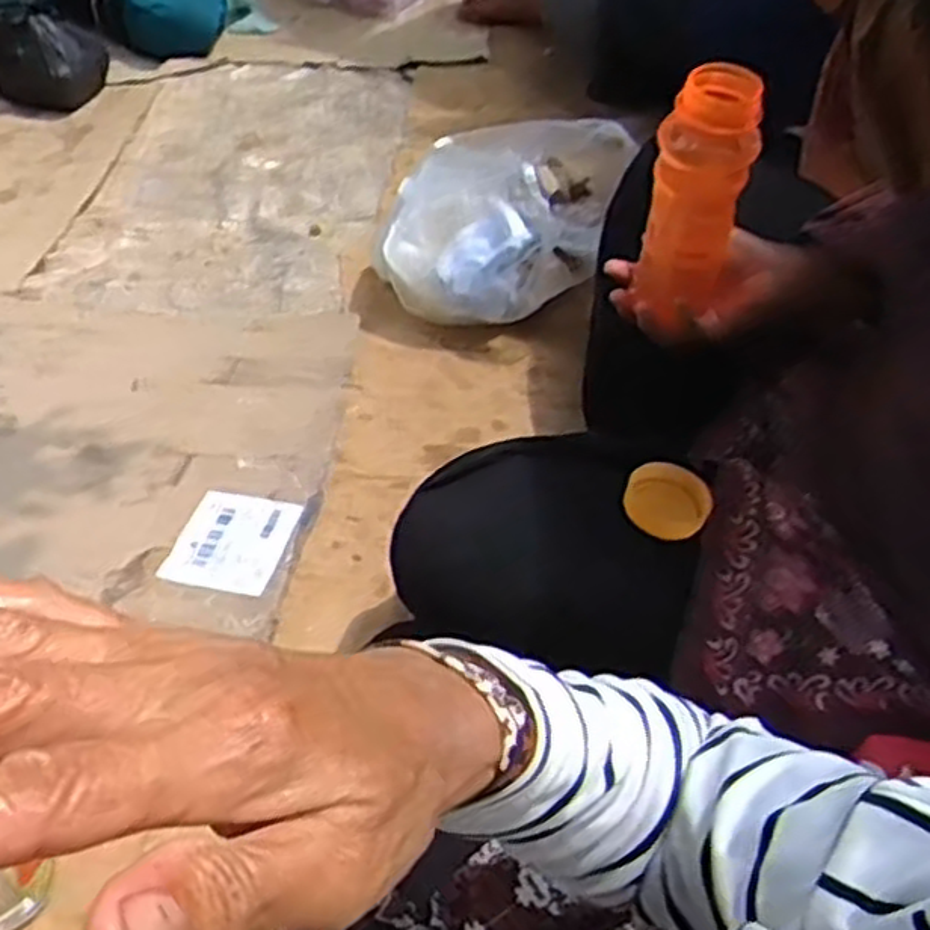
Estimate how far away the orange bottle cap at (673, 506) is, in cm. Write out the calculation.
Edge pixels: (622, 501), (713, 501)
Physical span ≈ 5.9 cm
Span in pixels = 713 - 622 = 91 px
Focal length ≈ 960 px
Depth = focal length · physical span / span in pixels = 960 · 5.9 / 91 = 62.2 cm
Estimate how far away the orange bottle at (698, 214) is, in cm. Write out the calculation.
Edge pixels: (731, 63), (654, 323)
Physical span ≈ 20.7 cm
Span in pixels = √((731 - 654)² + (323 - 63)²) = 271 px
Depth = focal length · physical span / span in pixels = 960 · 20.7 / 271 = 73.3 cm
